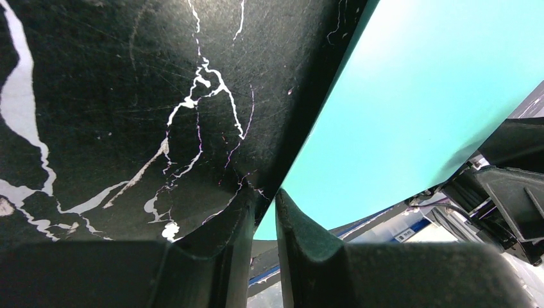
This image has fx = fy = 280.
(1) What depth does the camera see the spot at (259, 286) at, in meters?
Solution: 0.313 meters
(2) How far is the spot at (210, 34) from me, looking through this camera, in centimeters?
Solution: 7.6 centimeters
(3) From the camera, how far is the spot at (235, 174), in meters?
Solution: 0.131 meters
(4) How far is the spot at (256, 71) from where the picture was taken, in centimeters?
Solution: 9.4 centimeters
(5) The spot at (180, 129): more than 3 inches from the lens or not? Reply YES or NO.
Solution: YES
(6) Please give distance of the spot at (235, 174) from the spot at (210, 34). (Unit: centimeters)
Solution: 7.0 centimeters
